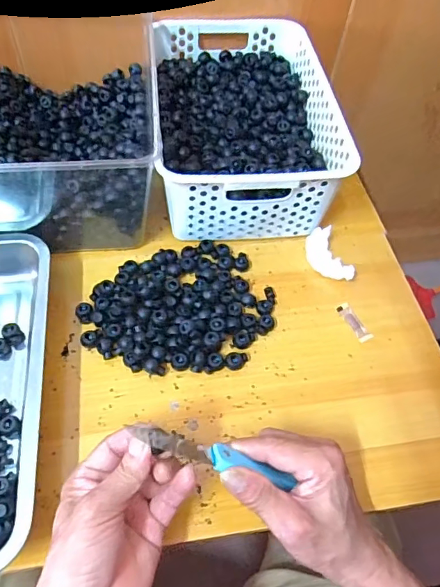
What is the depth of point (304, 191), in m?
0.531
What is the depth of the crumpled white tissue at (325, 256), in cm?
52.4
